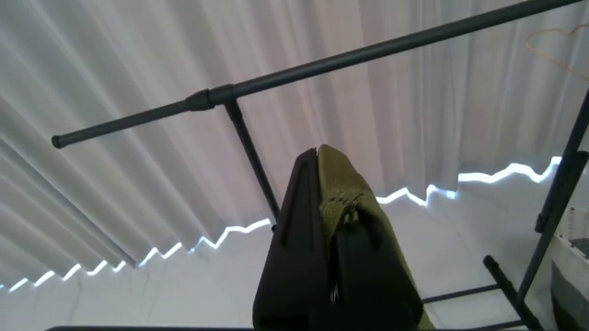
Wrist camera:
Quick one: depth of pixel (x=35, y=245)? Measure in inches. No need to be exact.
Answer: 68 in
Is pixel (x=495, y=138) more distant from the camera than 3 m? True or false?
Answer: false
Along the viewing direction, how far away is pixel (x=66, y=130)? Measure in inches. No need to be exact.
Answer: 50 in
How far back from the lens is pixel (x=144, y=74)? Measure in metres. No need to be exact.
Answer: 1.18 m
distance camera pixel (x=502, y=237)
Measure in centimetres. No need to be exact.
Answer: 137 cm
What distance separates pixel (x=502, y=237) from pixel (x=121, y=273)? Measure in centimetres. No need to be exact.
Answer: 209 cm
